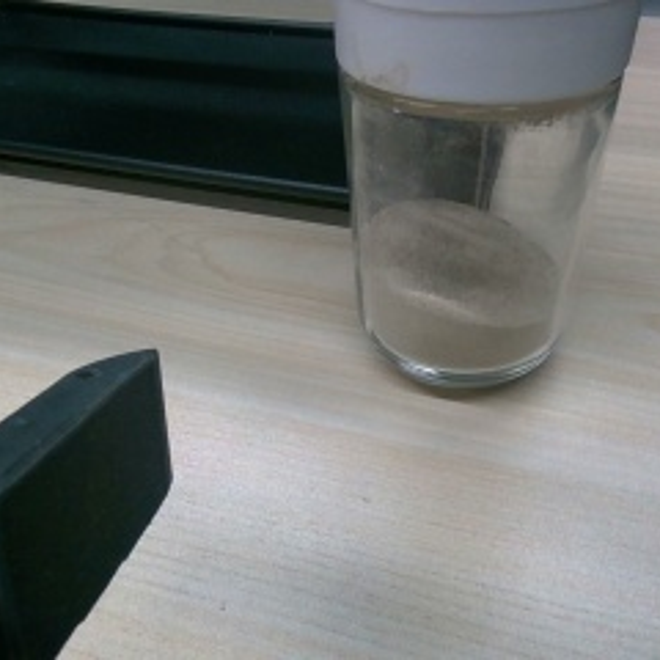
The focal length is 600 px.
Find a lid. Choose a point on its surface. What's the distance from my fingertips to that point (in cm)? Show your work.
Where the fingertips would meet: pixel (445, 364), depth ≈ 11.2 cm
Lid: pixel (457, 50), depth ≈ 12.4 cm
Ahead = object depth − fingertip depth = 12.4 − 11.2 = 1.2 cm
Right of the fingertips ≈ 0.4 cm
Down from the fingertips ≈ -6.4 cm
Total distance = √(ahead² + right² + down²) = √(1.2² + 0.4² + (-6.4)²) = 6.5 cm
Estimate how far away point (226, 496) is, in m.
0.163
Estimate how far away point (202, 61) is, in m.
0.379
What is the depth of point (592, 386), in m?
0.193
